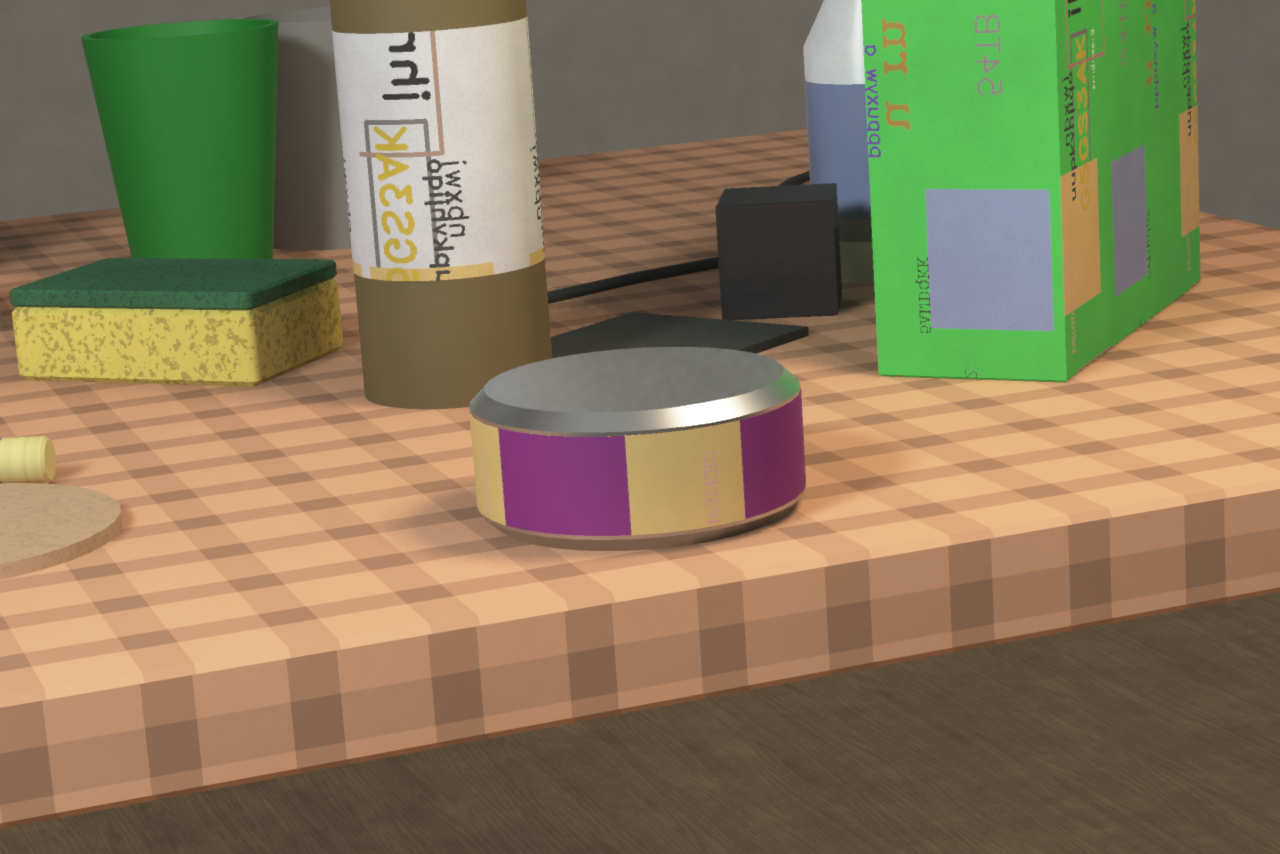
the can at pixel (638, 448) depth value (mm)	680
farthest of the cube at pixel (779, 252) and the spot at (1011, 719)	spot at (1011, 719)
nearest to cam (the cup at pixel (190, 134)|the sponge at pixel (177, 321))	sponge
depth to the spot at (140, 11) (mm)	4338
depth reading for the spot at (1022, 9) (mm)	818
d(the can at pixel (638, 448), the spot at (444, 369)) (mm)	189
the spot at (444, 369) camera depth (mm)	858
